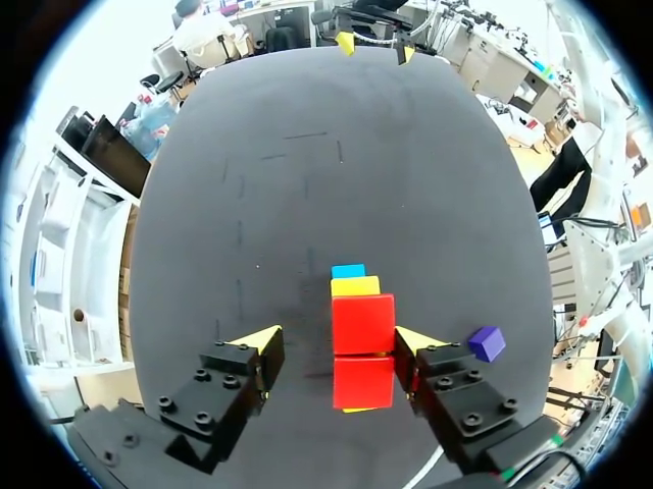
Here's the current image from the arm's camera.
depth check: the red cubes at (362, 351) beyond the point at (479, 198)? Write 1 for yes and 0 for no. 0
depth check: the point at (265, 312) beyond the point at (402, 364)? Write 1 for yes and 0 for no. 1
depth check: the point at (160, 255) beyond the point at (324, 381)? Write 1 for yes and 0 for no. 1
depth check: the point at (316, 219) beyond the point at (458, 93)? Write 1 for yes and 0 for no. 0
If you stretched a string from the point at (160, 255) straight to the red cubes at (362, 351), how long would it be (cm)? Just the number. 29.5
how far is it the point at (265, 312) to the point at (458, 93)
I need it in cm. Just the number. 55.0
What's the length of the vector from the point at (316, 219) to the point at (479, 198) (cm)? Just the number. 23.1
